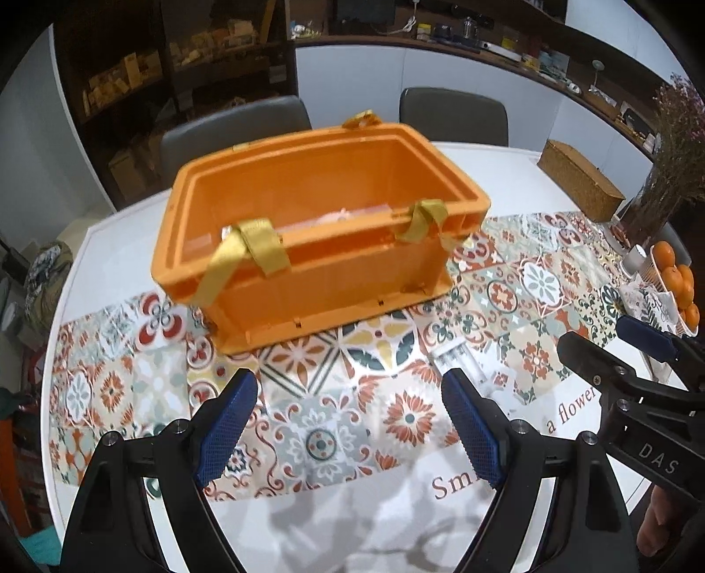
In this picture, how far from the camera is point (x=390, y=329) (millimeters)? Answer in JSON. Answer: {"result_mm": 307}
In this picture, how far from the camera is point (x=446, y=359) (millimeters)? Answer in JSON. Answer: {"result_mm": 278}
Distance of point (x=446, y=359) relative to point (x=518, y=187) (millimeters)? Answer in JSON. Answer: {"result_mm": 485}
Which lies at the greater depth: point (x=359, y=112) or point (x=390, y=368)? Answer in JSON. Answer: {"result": "point (x=359, y=112)"}
